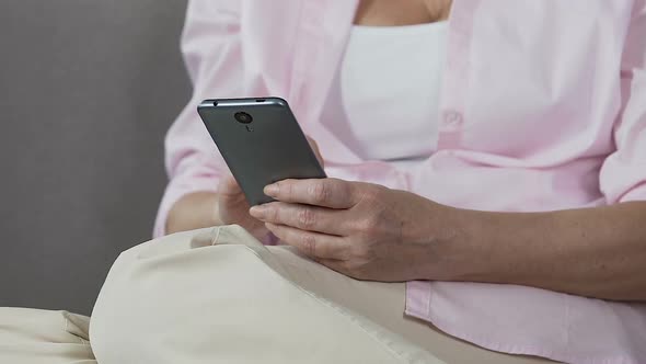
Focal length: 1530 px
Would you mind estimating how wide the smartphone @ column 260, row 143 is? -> 0.07 m
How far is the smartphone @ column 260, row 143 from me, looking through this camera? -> 1.21 m
